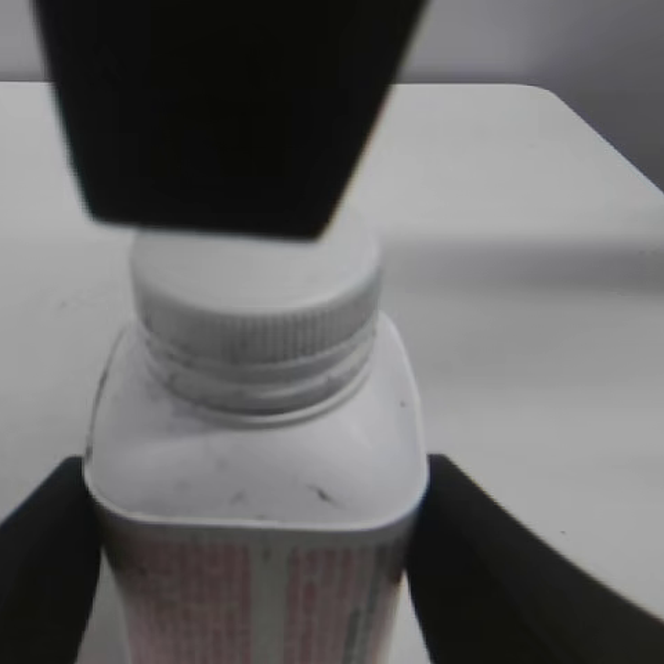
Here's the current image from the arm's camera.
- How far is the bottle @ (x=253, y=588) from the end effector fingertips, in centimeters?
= 2.0
